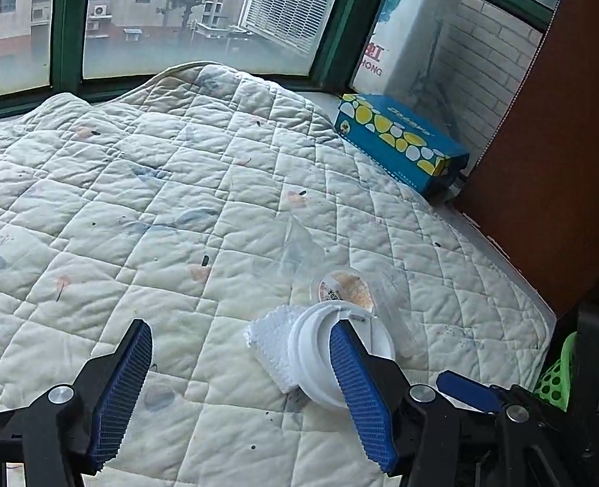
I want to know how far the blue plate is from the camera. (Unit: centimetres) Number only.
not visible
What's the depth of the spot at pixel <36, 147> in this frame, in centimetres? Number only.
34.4
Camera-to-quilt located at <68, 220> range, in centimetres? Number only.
29.4
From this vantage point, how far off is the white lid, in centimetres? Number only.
23.8
